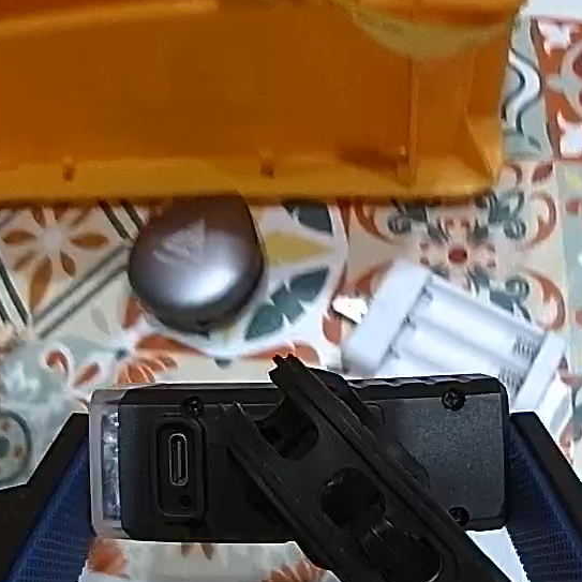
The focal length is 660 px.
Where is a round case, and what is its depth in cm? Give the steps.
Position in the image: (199, 264)
Endpoints: (132, 288), (261, 243)
Apparent span = √((261 − 132)² + (288 − 243)²) = 137 px
True span ≈ 5.4 cm
Distance = focal length × true span / apparent span = 660 × 5.4 / 137 = 26.0 cm
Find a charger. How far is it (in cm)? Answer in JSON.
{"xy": [443, 337], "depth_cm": 24.8}
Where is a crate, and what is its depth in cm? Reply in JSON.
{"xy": [184, 51], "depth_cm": 21.7}
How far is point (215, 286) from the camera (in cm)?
25.0
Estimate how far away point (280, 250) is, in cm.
28.2
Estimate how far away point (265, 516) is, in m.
0.099
